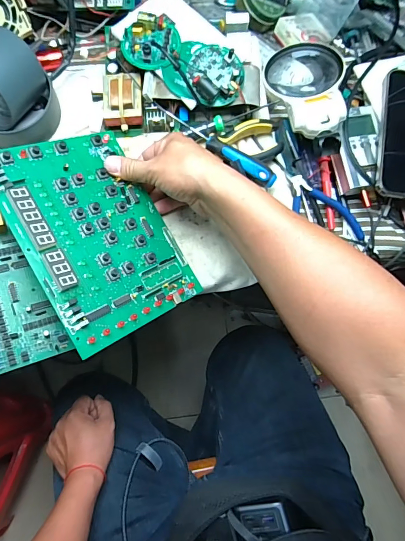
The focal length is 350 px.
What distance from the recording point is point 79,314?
12.19 inches

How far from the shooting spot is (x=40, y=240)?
309 millimetres

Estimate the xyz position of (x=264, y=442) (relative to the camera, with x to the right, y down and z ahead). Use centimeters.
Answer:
(9.0, 25.7, 51.3)

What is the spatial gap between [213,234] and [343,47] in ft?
1.086

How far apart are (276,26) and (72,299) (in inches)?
18.09

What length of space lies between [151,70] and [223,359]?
1.549 ft

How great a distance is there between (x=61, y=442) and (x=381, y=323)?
1.432 feet

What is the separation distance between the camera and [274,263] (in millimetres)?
310

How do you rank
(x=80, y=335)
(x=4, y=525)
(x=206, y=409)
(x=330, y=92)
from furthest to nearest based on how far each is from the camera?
1. (x=4, y=525)
2. (x=206, y=409)
3. (x=330, y=92)
4. (x=80, y=335)

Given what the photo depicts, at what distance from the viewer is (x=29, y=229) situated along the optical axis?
30.8 centimetres

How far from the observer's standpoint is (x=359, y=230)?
0.441m

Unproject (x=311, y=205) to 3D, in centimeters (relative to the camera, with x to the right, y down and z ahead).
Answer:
(13.2, -7.9, 45.6)

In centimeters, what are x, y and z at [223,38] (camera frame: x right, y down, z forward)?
(2.3, -28.7, 45.5)

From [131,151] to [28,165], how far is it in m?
0.145

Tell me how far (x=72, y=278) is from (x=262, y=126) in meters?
0.293

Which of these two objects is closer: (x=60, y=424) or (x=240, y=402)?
(x=60, y=424)

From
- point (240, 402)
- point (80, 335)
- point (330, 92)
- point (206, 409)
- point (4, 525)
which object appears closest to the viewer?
point (80, 335)

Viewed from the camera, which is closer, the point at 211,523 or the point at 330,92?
the point at 211,523

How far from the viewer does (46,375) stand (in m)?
0.961

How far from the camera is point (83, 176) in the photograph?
14.24 inches

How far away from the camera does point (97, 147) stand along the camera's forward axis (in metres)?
0.389

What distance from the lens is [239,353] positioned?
2.044 ft

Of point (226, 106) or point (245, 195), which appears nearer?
point (245, 195)
